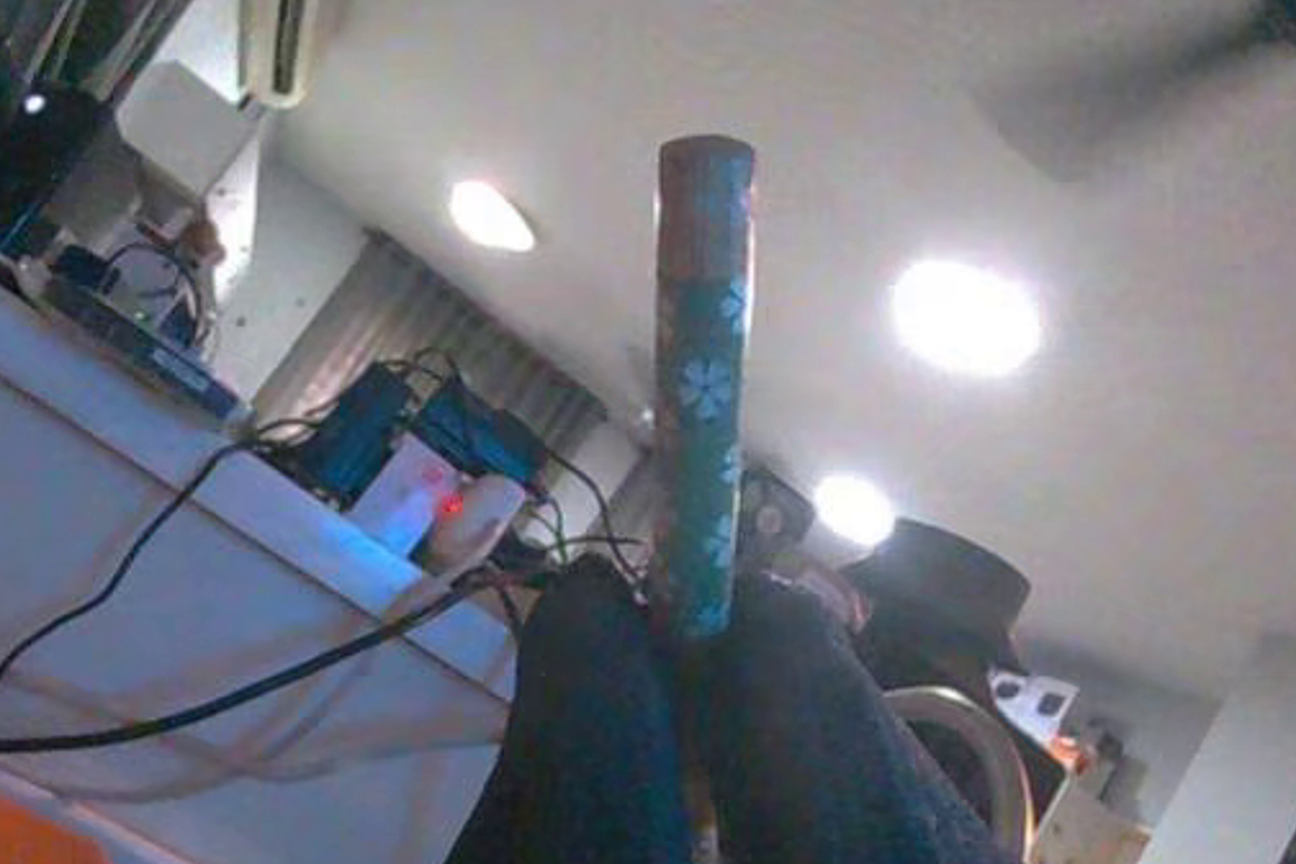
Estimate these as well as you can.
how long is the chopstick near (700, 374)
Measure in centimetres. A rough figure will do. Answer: 4cm.
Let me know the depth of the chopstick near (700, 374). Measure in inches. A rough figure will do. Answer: 3in.
